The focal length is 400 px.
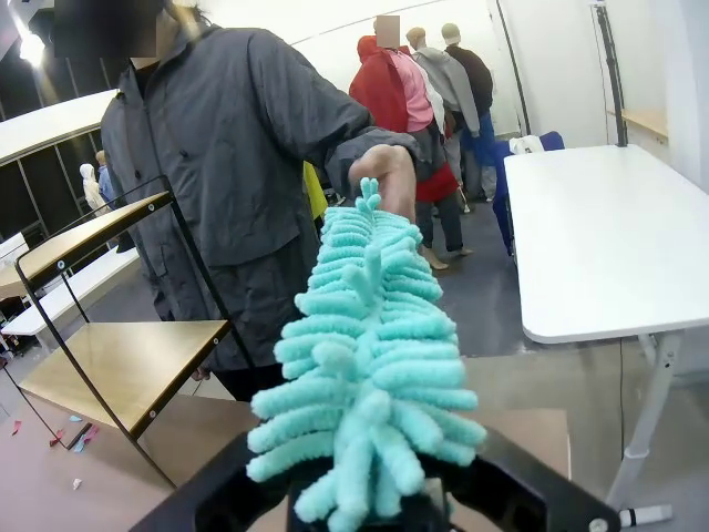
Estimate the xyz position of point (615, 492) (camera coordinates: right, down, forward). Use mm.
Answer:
(650, 539, 740)

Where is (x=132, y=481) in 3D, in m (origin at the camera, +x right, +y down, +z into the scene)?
(-0.334, 0.306, 0.476)

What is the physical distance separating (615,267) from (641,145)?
5.492ft

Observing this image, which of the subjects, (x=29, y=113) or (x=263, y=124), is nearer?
(x=263, y=124)

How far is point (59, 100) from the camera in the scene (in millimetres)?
4693

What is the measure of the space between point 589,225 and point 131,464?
0.997 m

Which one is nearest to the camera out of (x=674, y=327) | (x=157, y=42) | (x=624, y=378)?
(x=674, y=327)

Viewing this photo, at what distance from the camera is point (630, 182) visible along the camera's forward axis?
0.920 metres

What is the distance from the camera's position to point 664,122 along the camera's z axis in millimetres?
1494

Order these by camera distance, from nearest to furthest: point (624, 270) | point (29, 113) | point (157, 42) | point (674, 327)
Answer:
point (674, 327) → point (157, 42) → point (624, 270) → point (29, 113)

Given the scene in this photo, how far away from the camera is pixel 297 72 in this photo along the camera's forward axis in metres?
0.546

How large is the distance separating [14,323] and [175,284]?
1680mm

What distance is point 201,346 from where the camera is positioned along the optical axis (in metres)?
0.451

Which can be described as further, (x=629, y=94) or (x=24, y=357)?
(x=24, y=357)

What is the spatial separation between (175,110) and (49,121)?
6.589 metres

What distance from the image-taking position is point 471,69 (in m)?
2.760

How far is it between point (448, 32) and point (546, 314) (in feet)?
9.569

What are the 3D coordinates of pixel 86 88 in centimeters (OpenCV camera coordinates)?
(-455.0, -319.8, 512.3)

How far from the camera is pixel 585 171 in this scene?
1.087m

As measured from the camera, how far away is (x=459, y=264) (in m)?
2.470

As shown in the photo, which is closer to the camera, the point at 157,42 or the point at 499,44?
the point at 157,42

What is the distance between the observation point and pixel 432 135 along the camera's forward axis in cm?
221.4

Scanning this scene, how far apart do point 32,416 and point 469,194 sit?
3377mm
